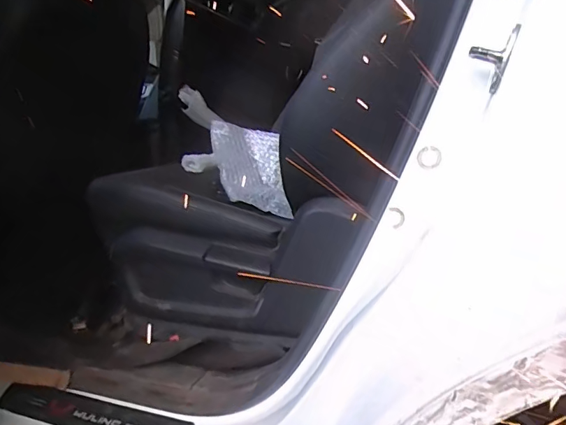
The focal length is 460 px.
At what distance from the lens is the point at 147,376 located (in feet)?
2.683

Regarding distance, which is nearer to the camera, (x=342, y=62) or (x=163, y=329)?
(x=342, y=62)

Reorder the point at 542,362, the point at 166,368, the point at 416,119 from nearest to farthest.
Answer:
1. the point at 542,362
2. the point at 416,119
3. the point at 166,368

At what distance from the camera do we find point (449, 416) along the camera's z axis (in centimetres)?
39.1

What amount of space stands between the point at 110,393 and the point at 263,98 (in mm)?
868

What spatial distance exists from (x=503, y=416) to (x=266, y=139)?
75.0cm

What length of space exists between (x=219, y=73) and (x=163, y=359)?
0.749 m

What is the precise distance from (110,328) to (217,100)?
2.095ft

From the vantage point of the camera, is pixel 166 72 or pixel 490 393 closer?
pixel 490 393

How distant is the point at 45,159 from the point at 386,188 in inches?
38.07

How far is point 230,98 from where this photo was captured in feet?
4.170

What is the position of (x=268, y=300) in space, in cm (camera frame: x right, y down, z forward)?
(-2.4, 14.7, 76.5)

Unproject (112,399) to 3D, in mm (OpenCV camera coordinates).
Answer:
(-302, 330, 811)

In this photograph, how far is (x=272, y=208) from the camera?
91.9 cm

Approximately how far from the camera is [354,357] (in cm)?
51.5

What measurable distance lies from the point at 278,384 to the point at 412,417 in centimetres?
27.5

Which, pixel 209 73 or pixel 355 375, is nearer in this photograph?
pixel 355 375

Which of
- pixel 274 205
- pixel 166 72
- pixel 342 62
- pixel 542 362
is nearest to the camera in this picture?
pixel 542 362

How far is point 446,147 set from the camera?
50.5cm

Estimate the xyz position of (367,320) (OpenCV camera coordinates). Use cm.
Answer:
(9.5, 12.1, 51.5)

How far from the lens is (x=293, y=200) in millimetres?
751

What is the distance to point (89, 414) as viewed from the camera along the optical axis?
0.797 m

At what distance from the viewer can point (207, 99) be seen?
1.220 m
